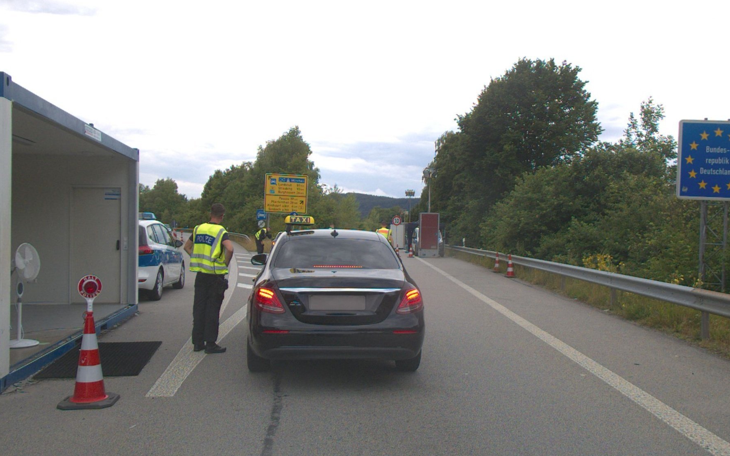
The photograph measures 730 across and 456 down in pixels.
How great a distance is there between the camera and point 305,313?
6087 mm

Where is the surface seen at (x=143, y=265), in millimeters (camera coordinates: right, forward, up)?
(-4423, 13182, -708)

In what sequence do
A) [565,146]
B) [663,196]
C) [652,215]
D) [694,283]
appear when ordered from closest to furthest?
1. [694,283]
2. [663,196]
3. [652,215]
4. [565,146]

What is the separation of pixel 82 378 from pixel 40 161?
23.7 ft

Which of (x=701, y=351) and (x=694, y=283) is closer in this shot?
(x=701, y=351)

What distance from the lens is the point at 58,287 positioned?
1166 cm

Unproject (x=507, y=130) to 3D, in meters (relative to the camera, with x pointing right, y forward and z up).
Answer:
(8.76, 40.54, 5.69)

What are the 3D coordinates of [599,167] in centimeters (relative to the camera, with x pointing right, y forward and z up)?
(830, 2346, 204)

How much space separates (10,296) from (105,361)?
125 cm

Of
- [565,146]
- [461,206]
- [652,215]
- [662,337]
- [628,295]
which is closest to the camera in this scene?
[662,337]

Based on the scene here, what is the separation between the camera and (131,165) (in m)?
11.7

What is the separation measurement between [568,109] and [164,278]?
107 feet

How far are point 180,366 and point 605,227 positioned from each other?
17.3 meters

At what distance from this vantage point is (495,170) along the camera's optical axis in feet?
132

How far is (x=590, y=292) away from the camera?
49.7 feet

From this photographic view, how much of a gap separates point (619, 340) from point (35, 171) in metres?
10.00

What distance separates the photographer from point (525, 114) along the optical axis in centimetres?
4078

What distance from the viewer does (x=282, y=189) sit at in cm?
5165

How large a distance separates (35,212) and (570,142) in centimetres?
3408

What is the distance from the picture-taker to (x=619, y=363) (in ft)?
25.5

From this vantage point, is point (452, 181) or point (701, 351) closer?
point (701, 351)

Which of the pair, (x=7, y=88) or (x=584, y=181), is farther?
(x=584, y=181)

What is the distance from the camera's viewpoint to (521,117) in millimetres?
41245
